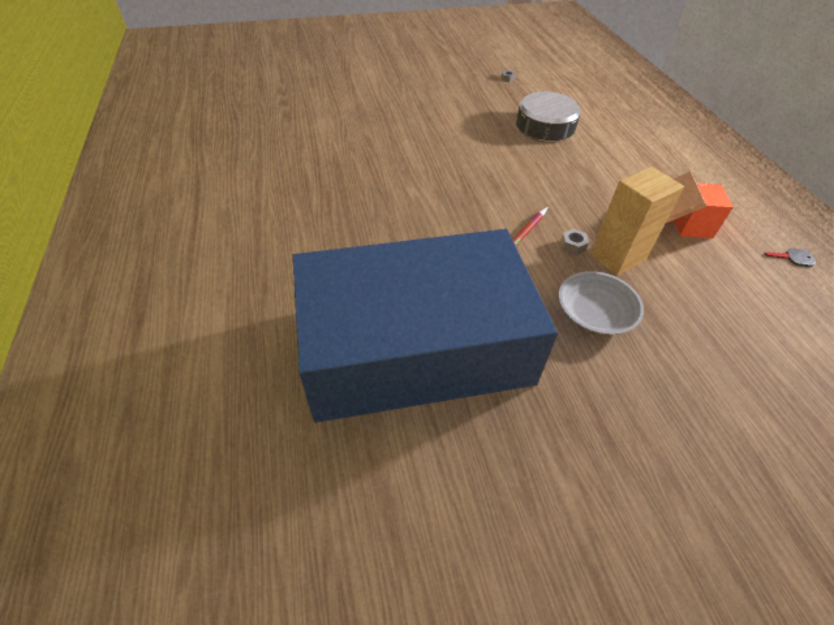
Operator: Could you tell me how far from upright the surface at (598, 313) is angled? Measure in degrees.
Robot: 90°.
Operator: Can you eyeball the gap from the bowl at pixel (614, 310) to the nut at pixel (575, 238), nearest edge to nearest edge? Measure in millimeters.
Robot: 41 millimeters.
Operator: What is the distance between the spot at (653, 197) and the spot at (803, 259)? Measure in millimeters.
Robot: 228 millimeters.
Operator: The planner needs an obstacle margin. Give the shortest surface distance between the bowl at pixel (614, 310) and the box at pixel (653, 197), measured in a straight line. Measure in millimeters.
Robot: 21 millimeters.
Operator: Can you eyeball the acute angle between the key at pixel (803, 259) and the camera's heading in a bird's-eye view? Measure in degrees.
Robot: 83°.
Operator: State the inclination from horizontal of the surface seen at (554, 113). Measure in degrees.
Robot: 2°.
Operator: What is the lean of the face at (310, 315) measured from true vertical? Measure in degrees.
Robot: 90°.
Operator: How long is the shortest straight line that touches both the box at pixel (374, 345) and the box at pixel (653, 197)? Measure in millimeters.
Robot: 118 millimeters.
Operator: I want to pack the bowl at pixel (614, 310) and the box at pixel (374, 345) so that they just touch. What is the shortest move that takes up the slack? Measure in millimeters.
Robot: 46 millimeters.
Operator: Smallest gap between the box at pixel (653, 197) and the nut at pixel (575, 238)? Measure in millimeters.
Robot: 6 millimeters.
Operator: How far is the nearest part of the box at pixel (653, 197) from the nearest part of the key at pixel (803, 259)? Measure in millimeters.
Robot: 135 millimeters.
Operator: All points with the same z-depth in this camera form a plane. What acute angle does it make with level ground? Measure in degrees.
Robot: 40°.
